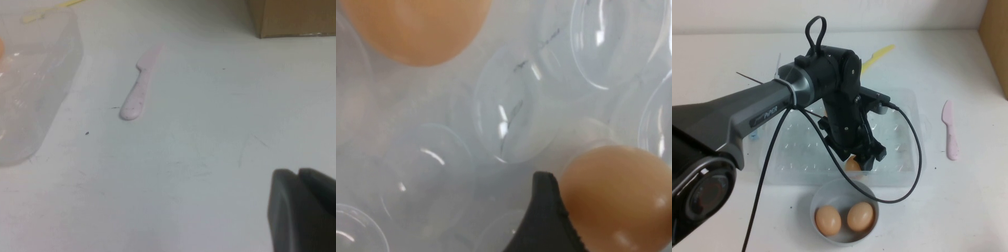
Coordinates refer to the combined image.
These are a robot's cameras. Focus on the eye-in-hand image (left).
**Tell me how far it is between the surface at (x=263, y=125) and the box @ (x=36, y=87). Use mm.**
The surface at (x=263, y=125) and the box @ (x=36, y=87) sit about 228 mm from each other.

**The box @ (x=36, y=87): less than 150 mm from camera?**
no

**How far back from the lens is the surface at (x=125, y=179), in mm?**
The surface at (x=125, y=179) sits 290 mm from the camera.

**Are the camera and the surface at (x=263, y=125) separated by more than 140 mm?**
yes

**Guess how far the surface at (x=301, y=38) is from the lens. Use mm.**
The image puts the surface at (x=301, y=38) at a depth of 445 mm.

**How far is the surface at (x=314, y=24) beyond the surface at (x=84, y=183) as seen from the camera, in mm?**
The extra depth of the surface at (x=314, y=24) over the surface at (x=84, y=183) is 148 mm.

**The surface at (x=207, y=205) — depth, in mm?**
From where the picture was taken, the surface at (x=207, y=205) is about 261 mm away.

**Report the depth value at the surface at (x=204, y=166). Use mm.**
The surface at (x=204, y=166) is at a depth of 293 mm.

